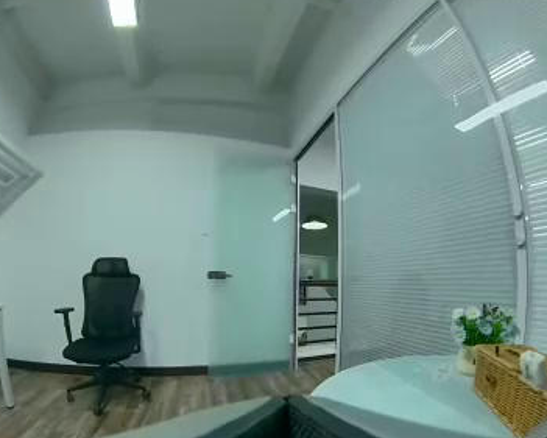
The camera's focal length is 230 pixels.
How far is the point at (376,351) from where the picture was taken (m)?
1.077 metres
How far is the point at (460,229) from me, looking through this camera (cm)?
78.4 centimetres
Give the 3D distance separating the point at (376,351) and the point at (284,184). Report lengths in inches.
78.3 inches
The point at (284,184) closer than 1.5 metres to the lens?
No
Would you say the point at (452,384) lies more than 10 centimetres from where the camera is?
Yes
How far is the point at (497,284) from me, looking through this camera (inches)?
23.2 inches
